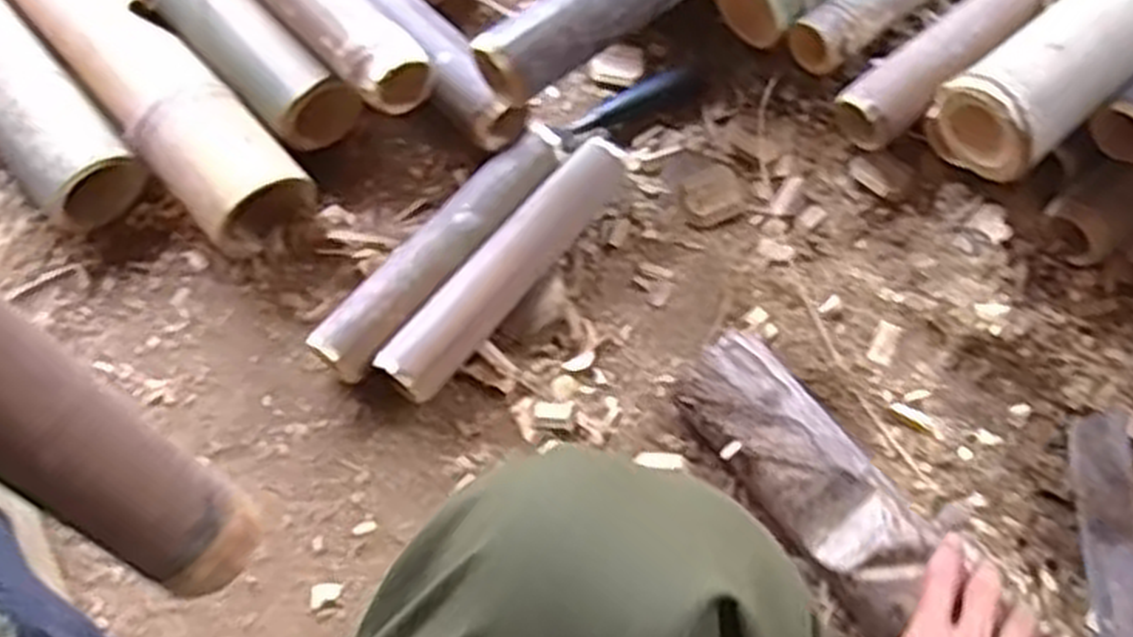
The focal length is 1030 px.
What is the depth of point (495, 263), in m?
0.753
